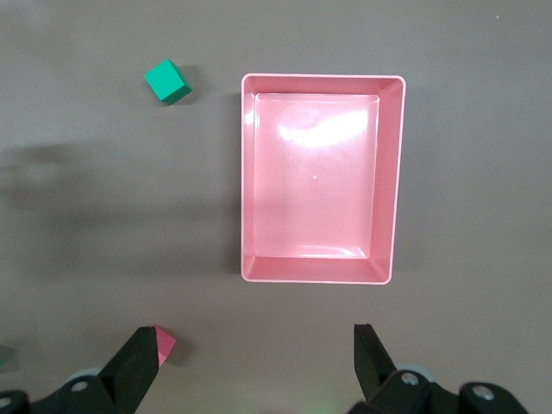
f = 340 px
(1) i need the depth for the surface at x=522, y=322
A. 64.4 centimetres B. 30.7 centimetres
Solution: A
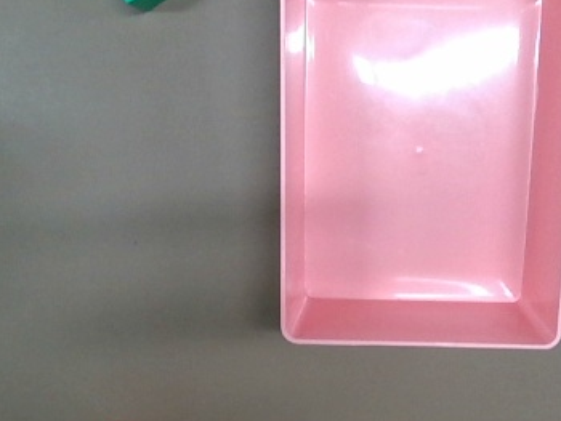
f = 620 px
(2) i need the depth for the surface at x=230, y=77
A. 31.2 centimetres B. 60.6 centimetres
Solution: B
